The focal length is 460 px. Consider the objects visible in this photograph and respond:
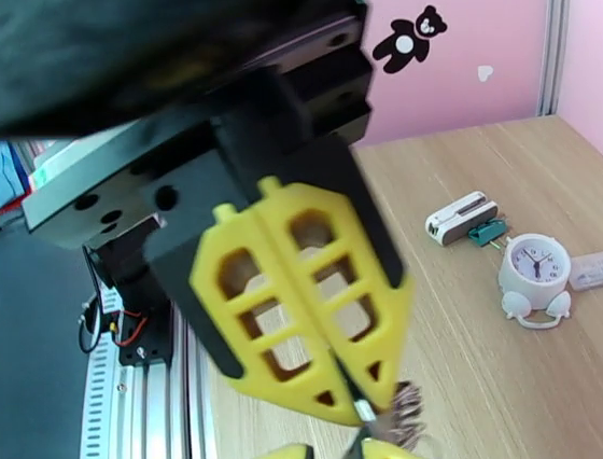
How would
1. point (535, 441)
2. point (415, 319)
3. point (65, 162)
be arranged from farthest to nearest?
point (415, 319) > point (535, 441) > point (65, 162)

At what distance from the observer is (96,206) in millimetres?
105

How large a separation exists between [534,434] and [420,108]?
627mm

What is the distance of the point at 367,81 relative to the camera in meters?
0.132

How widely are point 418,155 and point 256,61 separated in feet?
2.172

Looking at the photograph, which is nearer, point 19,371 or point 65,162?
point 65,162

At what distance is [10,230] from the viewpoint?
751 mm

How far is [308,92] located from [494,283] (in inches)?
18.13

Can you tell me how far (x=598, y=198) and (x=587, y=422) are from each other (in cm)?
38.1

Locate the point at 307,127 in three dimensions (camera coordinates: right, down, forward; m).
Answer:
(0.001, -0.023, 0.104)

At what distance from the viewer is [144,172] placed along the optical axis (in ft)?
0.345

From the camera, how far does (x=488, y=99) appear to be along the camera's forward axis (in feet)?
2.710

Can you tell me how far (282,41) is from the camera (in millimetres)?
106

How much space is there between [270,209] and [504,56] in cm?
84.8

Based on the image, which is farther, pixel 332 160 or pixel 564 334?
pixel 564 334

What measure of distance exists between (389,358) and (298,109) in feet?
0.213

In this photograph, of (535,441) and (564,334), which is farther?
(564,334)

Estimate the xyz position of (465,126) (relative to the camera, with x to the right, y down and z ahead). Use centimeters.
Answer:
(32.9, -20.9, 85.7)

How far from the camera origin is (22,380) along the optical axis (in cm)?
48.6

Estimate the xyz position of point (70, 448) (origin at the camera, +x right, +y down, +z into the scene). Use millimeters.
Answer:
(-267, 245, 413)

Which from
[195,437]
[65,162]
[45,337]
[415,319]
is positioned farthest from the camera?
[45,337]

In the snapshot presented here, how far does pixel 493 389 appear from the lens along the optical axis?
410 mm

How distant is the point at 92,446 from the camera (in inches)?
16.37
